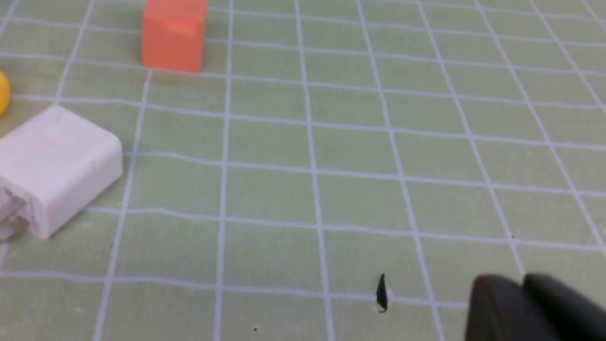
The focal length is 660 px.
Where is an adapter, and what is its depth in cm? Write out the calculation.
Position in the image: (42, 173)
Edge pixels: (17, 128), (74, 215)
Size in the image = √((74 - 17)² + (215 - 128)²) = 104 px
Physical size ≈ 5.1 cm
Depth = focal length · physical size / size in the image = 660 · 5.1 / 104 = 32.4 cm
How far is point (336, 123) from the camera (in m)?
0.403
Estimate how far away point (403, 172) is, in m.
0.378
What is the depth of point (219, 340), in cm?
28.2
